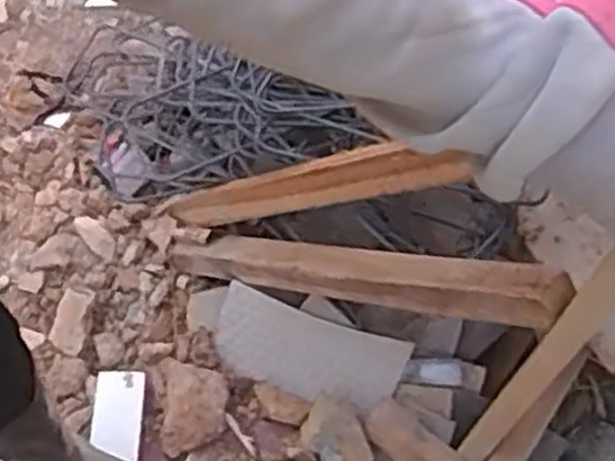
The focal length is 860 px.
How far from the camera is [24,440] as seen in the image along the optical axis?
1.053 meters

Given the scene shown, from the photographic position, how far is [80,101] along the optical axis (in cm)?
155.1

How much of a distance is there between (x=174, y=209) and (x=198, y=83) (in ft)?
0.739

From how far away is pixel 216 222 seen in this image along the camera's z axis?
138.2 cm

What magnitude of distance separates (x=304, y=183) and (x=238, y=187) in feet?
0.498

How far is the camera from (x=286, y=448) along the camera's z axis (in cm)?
125.2

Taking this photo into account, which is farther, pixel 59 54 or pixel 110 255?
pixel 59 54

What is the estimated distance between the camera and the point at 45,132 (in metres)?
1.543

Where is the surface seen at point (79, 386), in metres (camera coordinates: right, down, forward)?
(-0.353, 0.241, 1.320)

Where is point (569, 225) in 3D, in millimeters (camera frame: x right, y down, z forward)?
(364, -7, 1201)

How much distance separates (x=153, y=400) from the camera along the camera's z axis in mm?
1303

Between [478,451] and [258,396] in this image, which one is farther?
[258,396]

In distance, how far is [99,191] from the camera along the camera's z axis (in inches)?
57.51

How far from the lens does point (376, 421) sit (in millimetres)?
1214

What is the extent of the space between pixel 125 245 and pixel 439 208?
519 mm

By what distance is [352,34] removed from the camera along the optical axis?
291 millimetres

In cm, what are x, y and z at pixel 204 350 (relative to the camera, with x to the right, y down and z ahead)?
(-16.1, 18.6, 133.1)

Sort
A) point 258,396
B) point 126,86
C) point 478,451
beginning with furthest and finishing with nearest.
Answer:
1. point 126,86
2. point 258,396
3. point 478,451

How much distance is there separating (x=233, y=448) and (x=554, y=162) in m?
1.067

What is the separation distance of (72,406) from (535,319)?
2.399ft

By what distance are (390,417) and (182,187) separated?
0.491m

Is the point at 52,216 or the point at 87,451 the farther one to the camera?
the point at 52,216

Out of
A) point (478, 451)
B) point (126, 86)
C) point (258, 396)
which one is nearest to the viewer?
point (478, 451)
